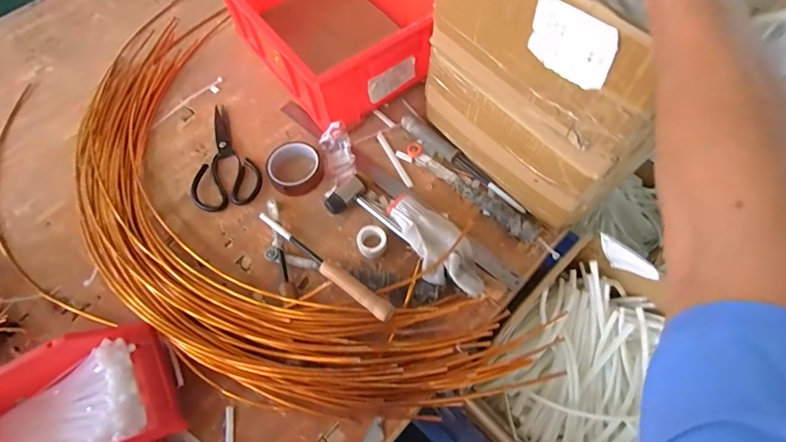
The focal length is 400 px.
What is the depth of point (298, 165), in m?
0.670
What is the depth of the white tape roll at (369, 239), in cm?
62.9
